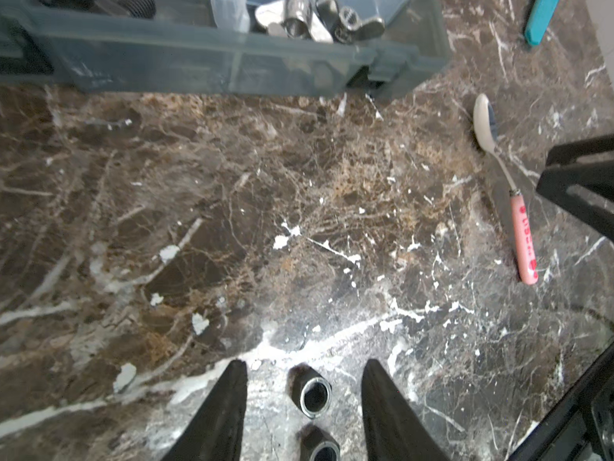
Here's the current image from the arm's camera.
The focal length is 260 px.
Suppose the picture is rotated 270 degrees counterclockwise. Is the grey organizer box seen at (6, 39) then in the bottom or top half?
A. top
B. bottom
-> A
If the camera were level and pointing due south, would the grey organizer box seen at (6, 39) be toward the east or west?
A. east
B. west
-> A
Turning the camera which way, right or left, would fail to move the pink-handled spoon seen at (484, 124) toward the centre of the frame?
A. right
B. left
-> B
